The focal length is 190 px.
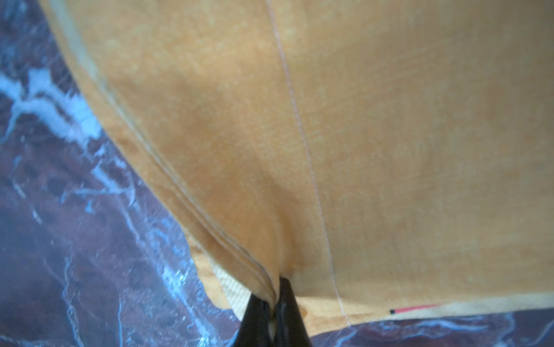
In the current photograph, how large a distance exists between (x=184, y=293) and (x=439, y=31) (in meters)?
0.177

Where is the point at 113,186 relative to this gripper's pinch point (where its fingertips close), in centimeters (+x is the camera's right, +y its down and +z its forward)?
(-9.0, -4.4, 1.4)

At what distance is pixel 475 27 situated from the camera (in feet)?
0.199

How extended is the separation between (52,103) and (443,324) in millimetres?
238

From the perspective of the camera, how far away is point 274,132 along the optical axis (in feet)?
0.254

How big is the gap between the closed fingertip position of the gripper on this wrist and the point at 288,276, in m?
0.010

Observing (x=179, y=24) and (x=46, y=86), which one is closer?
(x=179, y=24)

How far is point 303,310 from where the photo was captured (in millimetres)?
107

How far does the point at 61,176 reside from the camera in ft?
0.370

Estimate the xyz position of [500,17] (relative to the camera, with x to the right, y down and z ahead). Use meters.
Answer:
(0.070, -0.045, 0.059)

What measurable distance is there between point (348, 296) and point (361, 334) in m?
0.046

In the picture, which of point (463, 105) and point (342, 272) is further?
point (342, 272)

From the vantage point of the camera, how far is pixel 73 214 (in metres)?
0.121

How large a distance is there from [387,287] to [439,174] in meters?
0.059

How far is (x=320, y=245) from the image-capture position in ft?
0.313

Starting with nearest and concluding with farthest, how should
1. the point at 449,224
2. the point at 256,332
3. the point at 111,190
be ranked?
the point at 256,332 < the point at 449,224 < the point at 111,190

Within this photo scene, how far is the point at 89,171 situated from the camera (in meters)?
0.109

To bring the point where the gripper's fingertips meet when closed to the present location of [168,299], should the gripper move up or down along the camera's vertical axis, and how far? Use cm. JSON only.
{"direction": "down", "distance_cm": 3.0}

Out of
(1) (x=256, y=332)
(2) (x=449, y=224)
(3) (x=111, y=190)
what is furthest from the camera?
(3) (x=111, y=190)

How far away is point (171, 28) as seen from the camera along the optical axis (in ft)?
0.219

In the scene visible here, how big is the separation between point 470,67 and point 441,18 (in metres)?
0.018

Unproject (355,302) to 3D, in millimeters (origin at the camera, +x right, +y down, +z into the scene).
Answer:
(44, 62, 102)

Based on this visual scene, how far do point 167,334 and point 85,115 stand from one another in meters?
0.151

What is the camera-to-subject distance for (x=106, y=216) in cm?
11.8

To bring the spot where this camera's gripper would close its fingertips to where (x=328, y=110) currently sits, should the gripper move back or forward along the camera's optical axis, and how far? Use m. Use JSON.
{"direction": "back", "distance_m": 0.022}

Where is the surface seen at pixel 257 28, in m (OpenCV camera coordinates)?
(-0.005, -0.045, 0.064)

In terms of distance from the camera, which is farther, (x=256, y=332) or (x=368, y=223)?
(x=368, y=223)
